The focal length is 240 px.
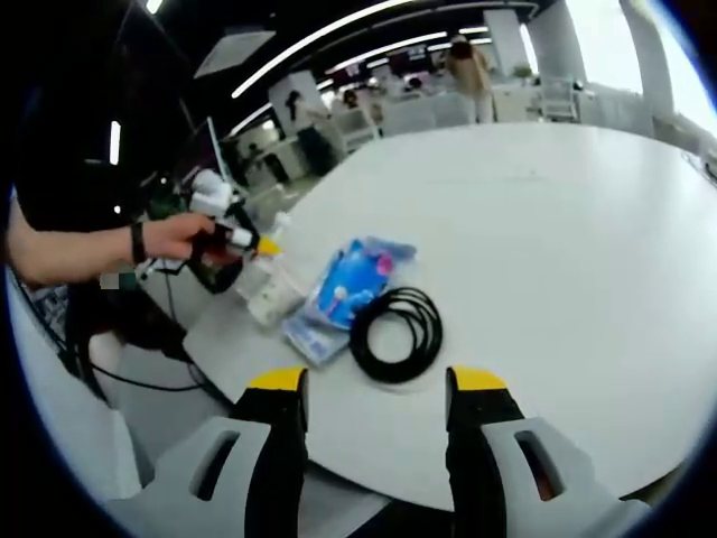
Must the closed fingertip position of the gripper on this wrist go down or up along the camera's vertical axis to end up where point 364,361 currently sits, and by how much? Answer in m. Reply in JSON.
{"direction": "down", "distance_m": 0.052}

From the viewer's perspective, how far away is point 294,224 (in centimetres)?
63.3

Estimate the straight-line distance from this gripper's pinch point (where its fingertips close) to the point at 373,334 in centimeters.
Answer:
16.1

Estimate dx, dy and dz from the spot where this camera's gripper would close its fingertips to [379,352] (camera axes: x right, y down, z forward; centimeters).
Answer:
(0.1, 4.8, 13.6)

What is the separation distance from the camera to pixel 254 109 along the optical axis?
11.721 ft

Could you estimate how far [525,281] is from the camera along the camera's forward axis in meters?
0.257

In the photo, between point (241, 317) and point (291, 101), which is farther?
point (291, 101)

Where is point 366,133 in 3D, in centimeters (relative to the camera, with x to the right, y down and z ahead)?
(-2.7, -161.6, 265.0)

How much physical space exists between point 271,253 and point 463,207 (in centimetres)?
36.1

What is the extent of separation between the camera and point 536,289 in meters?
0.243

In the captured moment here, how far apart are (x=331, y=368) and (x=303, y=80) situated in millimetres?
4577

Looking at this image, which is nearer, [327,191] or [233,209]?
[233,209]

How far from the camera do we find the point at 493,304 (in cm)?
25.6

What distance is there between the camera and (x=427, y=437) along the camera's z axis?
0.175 metres

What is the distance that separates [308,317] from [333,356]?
7.1 centimetres

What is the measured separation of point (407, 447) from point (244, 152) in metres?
5.019

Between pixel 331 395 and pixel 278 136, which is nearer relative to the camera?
pixel 331 395

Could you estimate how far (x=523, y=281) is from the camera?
258mm

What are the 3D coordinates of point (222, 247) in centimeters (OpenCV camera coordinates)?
(-24.9, -2.8, 34.8)

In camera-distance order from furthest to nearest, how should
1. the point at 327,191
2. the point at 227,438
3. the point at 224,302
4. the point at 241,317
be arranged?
1. the point at 327,191
2. the point at 224,302
3. the point at 241,317
4. the point at 227,438

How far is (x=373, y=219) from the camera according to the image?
497mm

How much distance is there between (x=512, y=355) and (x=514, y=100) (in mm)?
3287

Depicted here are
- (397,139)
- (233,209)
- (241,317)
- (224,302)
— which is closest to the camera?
(241,317)

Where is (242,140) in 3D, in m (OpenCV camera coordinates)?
(-2.491, -2.425, 3.743)

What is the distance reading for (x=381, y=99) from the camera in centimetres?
301.5

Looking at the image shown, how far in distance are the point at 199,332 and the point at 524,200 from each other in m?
0.735

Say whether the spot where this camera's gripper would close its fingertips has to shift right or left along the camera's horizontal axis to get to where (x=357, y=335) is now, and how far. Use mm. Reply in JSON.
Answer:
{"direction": "left", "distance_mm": 24}
